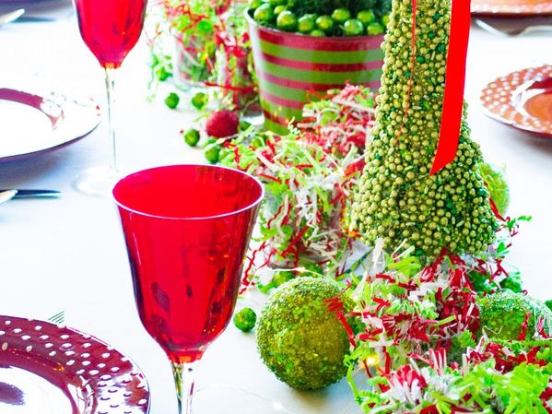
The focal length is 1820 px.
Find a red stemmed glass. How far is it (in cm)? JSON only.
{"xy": [109, 20], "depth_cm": 184.8}
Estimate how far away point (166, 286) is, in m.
1.348
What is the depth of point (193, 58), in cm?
215.9
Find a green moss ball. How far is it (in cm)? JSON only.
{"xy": [303, 334], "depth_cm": 150.8}
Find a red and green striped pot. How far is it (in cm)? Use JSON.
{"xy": [308, 68], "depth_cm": 192.8}
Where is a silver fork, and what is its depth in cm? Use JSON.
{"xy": [539, 29], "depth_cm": 248.5}
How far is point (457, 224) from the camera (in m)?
1.617
